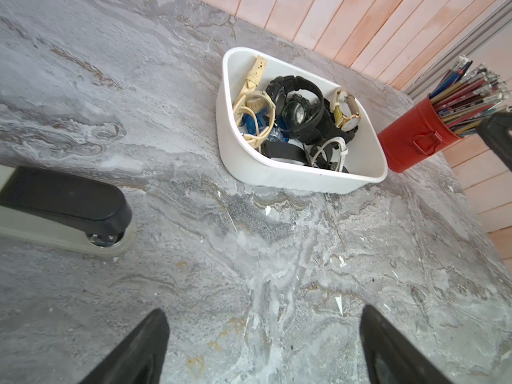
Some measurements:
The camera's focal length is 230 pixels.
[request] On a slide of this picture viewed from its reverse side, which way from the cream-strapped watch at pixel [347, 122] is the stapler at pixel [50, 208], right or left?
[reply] Right
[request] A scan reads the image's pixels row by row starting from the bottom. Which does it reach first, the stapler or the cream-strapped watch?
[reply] The stapler
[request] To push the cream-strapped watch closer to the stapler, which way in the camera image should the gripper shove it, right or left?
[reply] Left
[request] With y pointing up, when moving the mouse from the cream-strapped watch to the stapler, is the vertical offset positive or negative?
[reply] Negative
